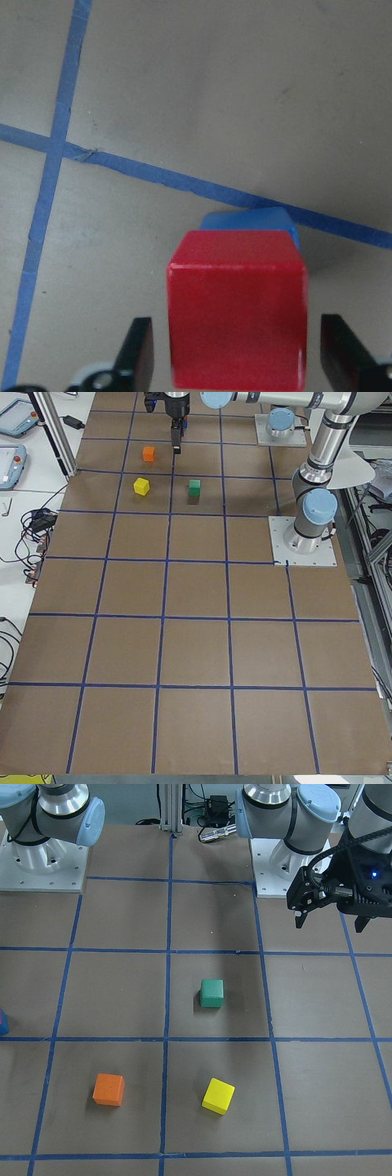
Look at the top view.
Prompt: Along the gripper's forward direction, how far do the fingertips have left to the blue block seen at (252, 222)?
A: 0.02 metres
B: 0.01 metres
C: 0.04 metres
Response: C: 0.04 metres

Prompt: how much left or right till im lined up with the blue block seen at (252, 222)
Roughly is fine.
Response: right by 0.01 metres

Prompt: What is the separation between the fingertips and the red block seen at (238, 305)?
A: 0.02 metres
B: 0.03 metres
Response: B: 0.03 metres

